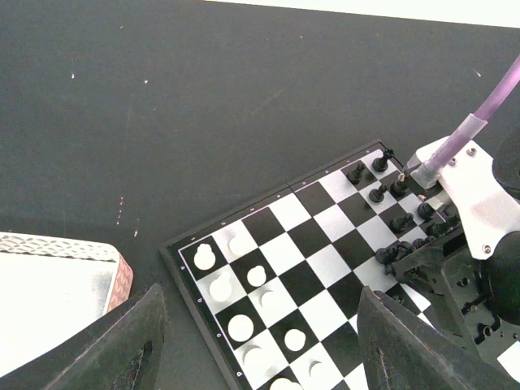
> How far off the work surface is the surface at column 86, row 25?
0.000 metres
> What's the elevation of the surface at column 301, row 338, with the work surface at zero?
0.020 metres
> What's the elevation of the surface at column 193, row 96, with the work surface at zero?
0.000 metres
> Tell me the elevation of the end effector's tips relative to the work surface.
0.190 metres
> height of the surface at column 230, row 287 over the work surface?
0.019 metres
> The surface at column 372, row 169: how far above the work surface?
0.015 metres
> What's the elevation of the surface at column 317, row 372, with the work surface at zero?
0.018 metres
